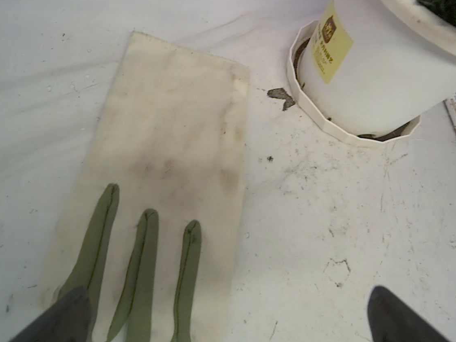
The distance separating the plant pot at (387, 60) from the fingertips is 189 mm.
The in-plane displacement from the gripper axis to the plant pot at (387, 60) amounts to 115 mm right and 51 mm up.
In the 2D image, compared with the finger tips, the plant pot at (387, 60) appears higher.
